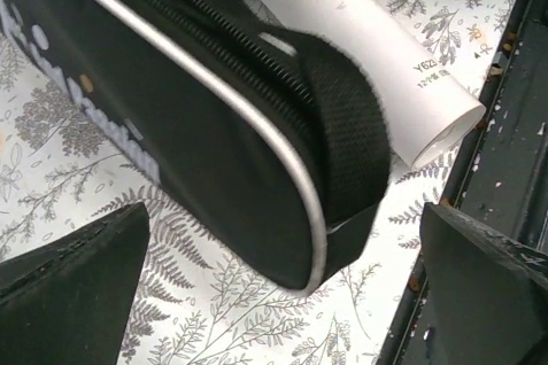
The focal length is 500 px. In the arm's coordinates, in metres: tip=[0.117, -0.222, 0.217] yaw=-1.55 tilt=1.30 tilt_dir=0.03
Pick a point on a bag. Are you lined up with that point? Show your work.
Bag: pixel (237, 108)
Spot straight below the gripper: (285, 237)
Error right in the picture ≈ -0.013 m
Error up in the picture ≈ 0.031 m
Picture right, in the arm's axes = (cos(yaw), sin(yaw)) = (cos(-1.55), sin(-1.55)) = (0.021, -1.000)
Picture up, in the arm's axes = (-sin(yaw), cos(yaw)) = (1.000, 0.021)
Move = error right × picture right + error up × picture up = -0.013 × (0.021, -1.000) + 0.031 × (1.000, 0.021) = (0.031, 0.014) m
Goal = tip + move = (0.117, -0.222) + (0.031, 0.014) = (0.148, -0.208) m
Distance to move = √(0.031² + 0.014²) = 0.034 m
Lined up (within 0.02 m)? 0.034 ≥ 0.02, so no
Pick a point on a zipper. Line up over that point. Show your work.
Zipper: pixel (202, 23)
Spot straight below the gripper: (285, 237)
Error right in the picture ≈ -0.026 m
Error up in the picture ≈ 0.062 m
Picture right, in the arm's axes = (cos(yaw), sin(yaw)) = (cos(-1.55), sin(-1.55)) = (0.021, -1.000)
Picture up, in the arm's axes = (-sin(yaw), cos(yaw)) = (1.000, 0.021)
Move = error right × picture right + error up × picture up = -0.026 × (0.021, -1.000) + 0.062 × (1.000, 0.021) = (0.061, 0.027) m
Goal = tip + move = (0.117, -0.222) + (0.061, 0.027) = (0.178, -0.195) m
Distance to move = √(0.061² + 0.027²) = 0.067 m
Lined up to begin with (within 0.02 m)? 0.067 ≥ 0.02, so no
